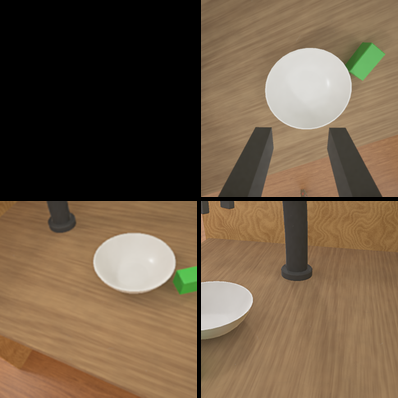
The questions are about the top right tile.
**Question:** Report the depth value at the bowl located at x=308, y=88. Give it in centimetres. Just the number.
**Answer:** 34.1

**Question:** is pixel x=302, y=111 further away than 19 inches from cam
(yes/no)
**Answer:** No

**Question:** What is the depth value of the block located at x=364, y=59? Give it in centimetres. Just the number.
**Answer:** 27.9

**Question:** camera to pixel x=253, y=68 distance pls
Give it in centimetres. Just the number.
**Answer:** 31.9

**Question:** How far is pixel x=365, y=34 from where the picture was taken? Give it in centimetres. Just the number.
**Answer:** 29.9

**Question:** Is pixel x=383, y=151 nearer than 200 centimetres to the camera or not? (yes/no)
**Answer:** Yes

